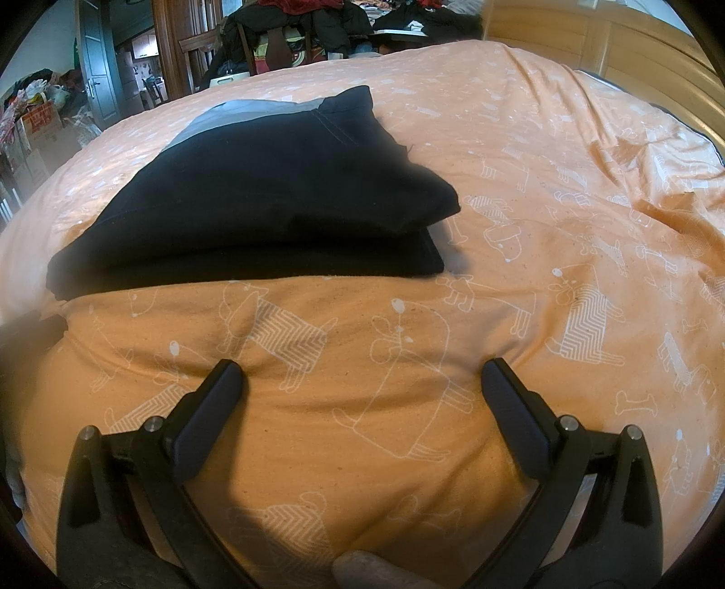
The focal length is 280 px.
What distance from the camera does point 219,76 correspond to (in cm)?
100.9

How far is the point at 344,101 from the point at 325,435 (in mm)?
304

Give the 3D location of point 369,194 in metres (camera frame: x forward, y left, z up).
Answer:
(0.148, -0.008, 0.053)

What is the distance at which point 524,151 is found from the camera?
0.230 m

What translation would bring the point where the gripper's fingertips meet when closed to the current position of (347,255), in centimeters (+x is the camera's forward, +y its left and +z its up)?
(0.6, 0.5, 5.4)

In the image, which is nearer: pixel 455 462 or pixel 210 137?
pixel 455 462

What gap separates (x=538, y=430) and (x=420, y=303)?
0.245 feet

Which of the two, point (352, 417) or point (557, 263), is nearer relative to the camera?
point (352, 417)

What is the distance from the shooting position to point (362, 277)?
0.130 metres

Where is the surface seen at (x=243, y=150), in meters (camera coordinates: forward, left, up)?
(0.193, 0.092, 0.114)

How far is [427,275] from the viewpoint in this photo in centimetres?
13.5

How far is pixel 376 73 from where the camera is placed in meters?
0.505

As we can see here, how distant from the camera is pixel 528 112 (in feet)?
1.061

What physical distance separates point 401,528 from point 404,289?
0.103 metres

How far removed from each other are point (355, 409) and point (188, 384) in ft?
0.240

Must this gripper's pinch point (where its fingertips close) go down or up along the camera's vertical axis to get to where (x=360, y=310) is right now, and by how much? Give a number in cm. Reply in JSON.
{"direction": "up", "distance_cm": 2.8}

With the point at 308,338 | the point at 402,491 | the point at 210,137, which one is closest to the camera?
the point at 402,491

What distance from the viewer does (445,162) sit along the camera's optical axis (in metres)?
0.212

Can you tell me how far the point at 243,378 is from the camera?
0.348ft

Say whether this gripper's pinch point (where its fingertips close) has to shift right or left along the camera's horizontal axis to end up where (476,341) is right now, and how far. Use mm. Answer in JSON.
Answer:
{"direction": "right", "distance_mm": 52}

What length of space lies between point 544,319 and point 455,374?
0.058 meters

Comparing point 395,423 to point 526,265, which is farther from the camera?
point 526,265

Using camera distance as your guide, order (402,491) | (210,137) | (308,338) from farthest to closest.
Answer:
(210,137) > (308,338) > (402,491)

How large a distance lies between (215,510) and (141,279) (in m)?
0.125

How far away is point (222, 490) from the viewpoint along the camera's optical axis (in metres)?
0.077

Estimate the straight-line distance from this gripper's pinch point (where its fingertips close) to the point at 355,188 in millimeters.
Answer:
99

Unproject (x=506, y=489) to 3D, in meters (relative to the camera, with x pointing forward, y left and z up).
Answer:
(0.076, -0.058, -0.077)
